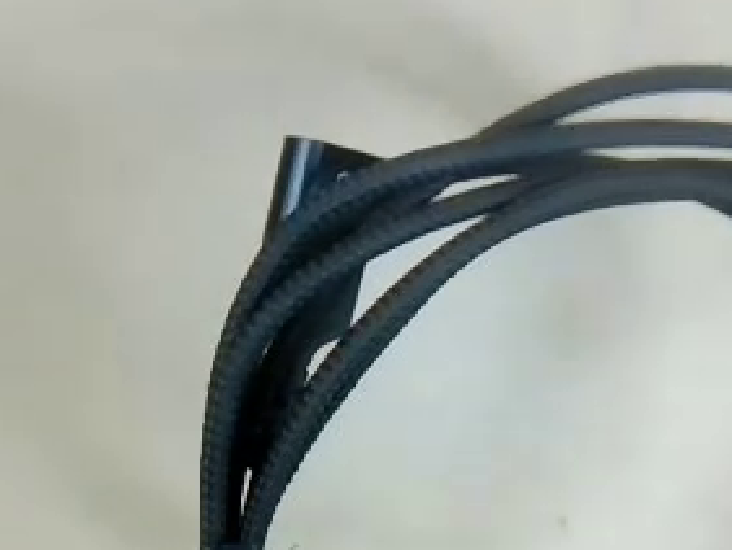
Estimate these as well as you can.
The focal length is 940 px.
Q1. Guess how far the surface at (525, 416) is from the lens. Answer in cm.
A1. 28.6 centimetres

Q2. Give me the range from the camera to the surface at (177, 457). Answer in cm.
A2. 26.8 centimetres

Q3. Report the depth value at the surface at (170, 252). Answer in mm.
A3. 261 millimetres

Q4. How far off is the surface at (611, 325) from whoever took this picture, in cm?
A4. 28.7 centimetres

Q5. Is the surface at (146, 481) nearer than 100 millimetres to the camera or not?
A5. Nope

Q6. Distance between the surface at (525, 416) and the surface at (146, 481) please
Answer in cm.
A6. 11.7 centimetres

